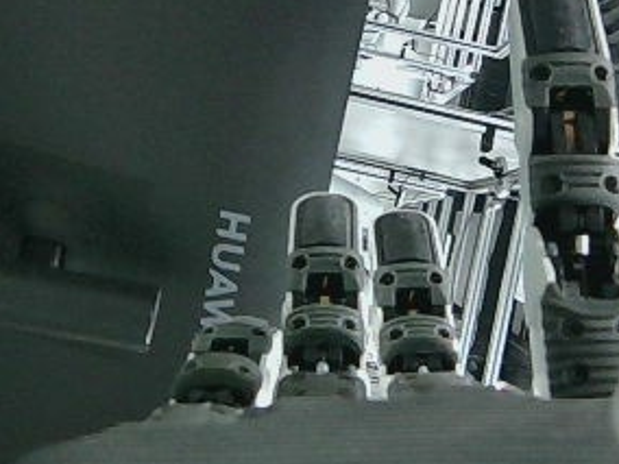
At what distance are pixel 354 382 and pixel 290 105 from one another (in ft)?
1.181

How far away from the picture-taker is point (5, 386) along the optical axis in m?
0.668

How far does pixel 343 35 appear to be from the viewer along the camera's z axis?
548 mm

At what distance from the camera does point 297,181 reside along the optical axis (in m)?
0.576

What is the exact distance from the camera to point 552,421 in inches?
4.02

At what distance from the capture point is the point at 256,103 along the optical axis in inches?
22.33

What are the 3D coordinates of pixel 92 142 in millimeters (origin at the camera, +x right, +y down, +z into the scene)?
(-126, -52, 591)

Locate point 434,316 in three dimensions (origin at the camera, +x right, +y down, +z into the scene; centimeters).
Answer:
(3.0, 2.0, 24.1)

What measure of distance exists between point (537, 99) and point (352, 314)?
0.065 meters

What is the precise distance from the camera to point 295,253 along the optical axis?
0.243 metres

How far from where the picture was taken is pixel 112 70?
1.892ft

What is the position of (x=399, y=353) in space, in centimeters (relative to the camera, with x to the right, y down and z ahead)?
(2.1, 2.8, 23.7)

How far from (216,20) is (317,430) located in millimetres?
478

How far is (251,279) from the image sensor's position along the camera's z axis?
59.7 cm

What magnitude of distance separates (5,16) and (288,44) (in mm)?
166

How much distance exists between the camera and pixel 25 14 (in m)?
0.576

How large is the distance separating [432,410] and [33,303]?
448 millimetres
